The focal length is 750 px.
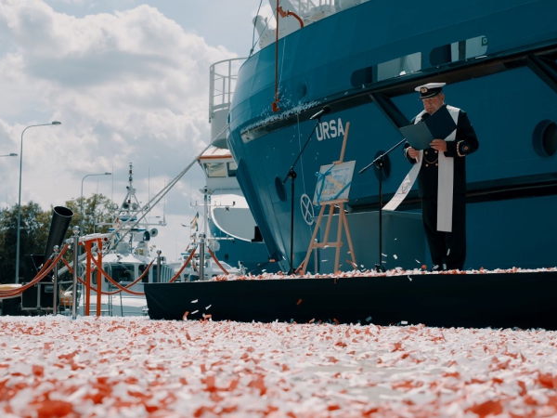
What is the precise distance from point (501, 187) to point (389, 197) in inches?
66.9

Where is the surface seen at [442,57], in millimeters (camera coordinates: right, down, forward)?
(1831, -1697, 8339)

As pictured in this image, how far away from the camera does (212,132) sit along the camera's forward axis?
64.8 ft

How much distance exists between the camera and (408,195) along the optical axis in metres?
9.21

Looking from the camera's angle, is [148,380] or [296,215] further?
[296,215]

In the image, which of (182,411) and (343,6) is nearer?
(182,411)

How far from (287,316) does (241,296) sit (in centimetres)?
59

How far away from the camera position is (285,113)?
10.8 meters

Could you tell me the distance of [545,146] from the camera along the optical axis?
25.2ft

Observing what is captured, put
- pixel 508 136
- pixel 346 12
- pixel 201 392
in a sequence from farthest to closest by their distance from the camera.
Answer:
pixel 346 12 > pixel 508 136 > pixel 201 392

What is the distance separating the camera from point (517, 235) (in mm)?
7938

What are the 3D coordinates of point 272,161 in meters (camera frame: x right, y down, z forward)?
(-0.09, -0.74, 11.70)

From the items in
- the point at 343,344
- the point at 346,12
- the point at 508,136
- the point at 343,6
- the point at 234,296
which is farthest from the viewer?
the point at 343,6

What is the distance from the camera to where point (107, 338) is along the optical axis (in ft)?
14.5

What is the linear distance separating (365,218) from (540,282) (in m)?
3.73

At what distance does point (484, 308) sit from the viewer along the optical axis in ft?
16.3

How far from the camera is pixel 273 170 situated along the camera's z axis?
463 inches

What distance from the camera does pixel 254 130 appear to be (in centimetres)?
1190

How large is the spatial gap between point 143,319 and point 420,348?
204 inches

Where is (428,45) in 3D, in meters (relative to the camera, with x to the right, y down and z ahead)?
(1.70, -1.85, 8.46)

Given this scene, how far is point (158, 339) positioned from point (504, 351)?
76.6 inches

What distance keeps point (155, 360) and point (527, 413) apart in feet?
4.87

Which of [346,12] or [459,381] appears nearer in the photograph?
[459,381]
